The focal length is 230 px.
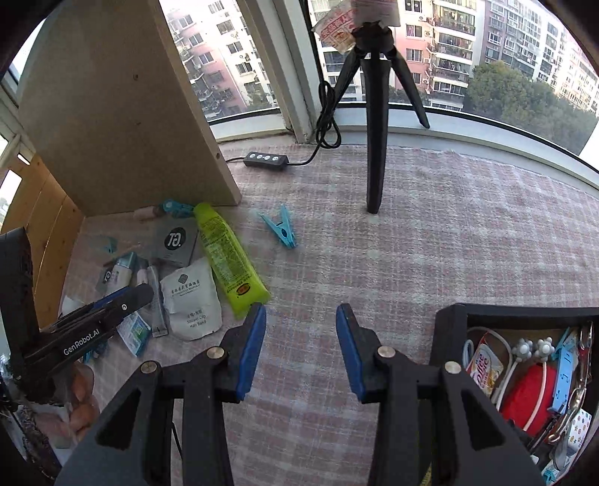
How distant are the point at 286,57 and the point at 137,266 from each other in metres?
0.360

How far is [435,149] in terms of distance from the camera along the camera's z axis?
0.257 meters

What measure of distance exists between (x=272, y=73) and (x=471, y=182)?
11.22 inches

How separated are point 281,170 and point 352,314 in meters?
0.241

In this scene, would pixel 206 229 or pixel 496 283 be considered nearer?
pixel 496 283

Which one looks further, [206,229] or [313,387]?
[206,229]

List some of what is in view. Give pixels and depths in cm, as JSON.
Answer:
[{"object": "green tube", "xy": [224, 258], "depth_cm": 25.3}, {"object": "black box", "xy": [449, 329], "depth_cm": 14.6}, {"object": "blue clothespin", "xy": [280, 228], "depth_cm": 24.8}, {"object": "tripod", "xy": [374, 150], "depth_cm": 19.1}]

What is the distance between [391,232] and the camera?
230 millimetres

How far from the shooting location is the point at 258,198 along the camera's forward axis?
0.288 meters

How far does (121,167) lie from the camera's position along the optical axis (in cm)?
25.6

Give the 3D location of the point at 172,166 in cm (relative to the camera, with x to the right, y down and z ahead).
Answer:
(-16.1, -10.4, 24.5)

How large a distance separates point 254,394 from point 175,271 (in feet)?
0.584

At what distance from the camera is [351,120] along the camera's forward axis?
0.288 m

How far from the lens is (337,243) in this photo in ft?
0.787

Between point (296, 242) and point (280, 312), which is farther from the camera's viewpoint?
point (296, 242)

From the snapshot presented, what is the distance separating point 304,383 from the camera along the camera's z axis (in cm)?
19.2

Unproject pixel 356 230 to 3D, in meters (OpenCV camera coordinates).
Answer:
(0.060, -0.020, 0.240)

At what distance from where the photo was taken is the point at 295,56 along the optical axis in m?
0.195
